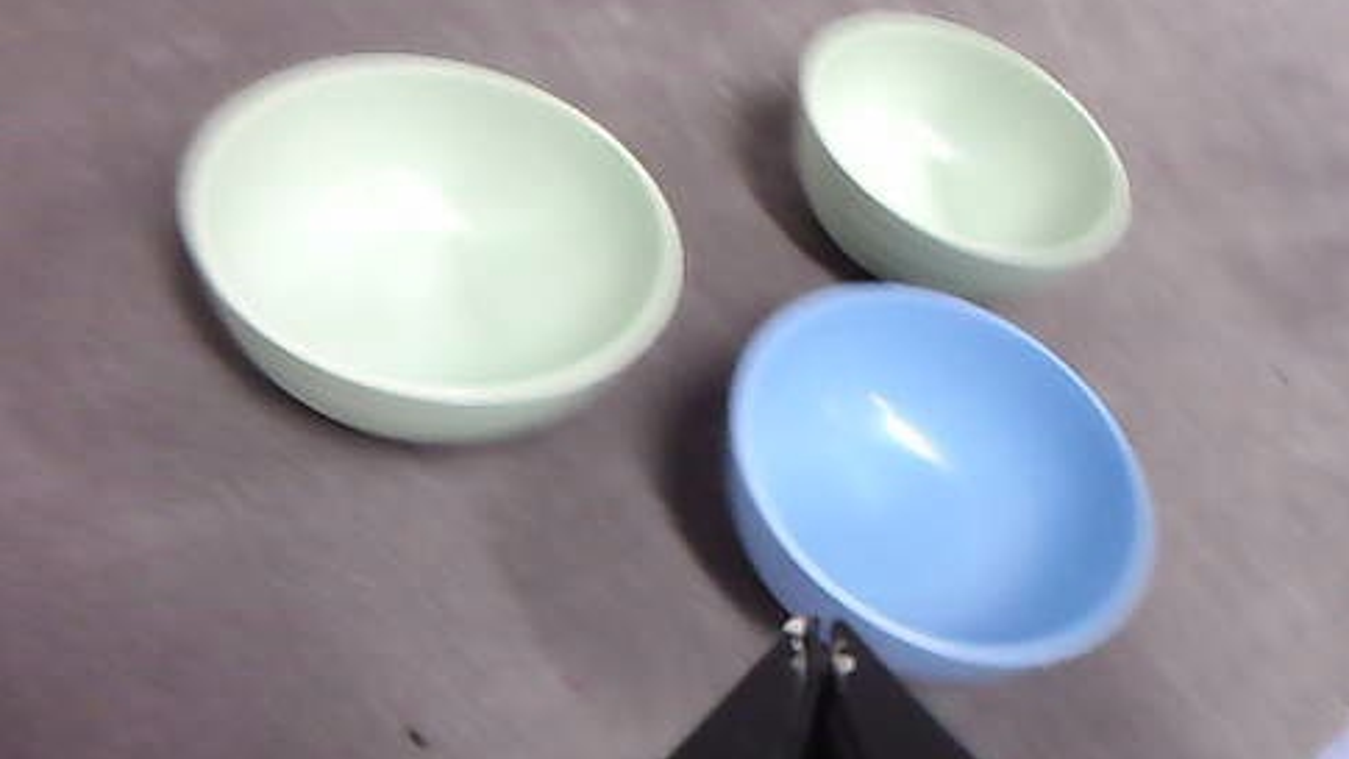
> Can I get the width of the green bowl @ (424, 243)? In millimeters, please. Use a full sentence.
The true width of the green bowl @ (424, 243) is 139 millimeters.
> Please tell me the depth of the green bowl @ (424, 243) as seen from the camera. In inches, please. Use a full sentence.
The camera is separated from the green bowl @ (424, 243) by 16.8 inches.
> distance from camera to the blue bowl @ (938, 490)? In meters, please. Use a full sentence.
The distance between the lens and the blue bowl @ (938, 490) is 0.439 meters.
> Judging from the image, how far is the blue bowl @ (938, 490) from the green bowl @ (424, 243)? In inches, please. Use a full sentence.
From the blue bowl @ (938, 490) to the green bowl @ (424, 243) it is 7.7 inches.
